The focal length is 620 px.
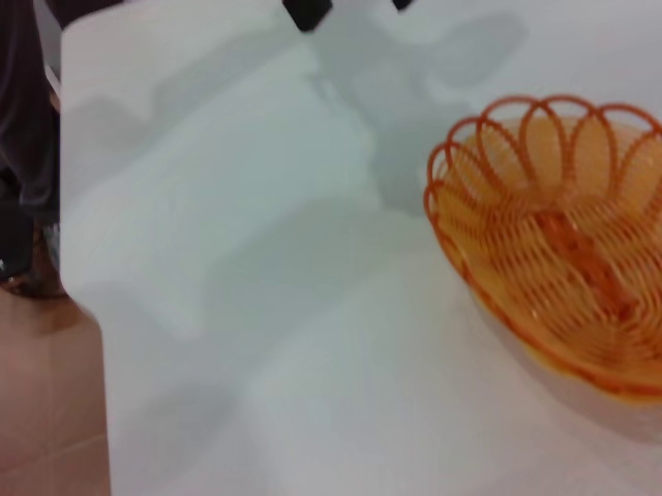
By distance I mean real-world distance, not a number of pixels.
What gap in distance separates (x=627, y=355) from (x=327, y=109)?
0.937ft

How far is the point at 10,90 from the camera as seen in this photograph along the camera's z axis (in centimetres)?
121.7

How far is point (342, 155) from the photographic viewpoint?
435 mm

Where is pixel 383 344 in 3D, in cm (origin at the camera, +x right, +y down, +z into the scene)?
(2.4, 4.9, 32.6)

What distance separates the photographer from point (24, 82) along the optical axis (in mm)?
1218

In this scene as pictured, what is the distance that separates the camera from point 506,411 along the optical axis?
11.45 inches

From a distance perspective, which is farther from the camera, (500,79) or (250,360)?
(500,79)

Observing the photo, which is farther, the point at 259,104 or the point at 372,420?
the point at 259,104

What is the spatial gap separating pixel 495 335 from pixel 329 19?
0.363 metres

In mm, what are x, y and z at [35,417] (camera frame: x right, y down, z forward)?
(-596, 332, 1248)

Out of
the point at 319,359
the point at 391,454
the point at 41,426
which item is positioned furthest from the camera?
the point at 41,426

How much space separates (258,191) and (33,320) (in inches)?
47.40

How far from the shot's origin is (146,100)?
20.74 inches

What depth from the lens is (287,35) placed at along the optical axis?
560 mm

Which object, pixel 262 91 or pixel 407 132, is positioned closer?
pixel 407 132

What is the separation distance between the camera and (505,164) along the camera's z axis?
34.9 cm

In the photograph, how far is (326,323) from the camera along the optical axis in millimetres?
341

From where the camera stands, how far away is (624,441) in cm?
27.2

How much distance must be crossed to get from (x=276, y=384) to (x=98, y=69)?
393 mm

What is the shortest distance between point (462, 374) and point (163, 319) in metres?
0.172

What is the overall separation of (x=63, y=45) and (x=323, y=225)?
0.394 metres

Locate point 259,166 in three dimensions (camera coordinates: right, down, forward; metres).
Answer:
(-0.056, -0.059, 0.442)

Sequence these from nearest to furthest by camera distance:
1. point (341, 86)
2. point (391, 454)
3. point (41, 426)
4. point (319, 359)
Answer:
point (391, 454), point (319, 359), point (341, 86), point (41, 426)
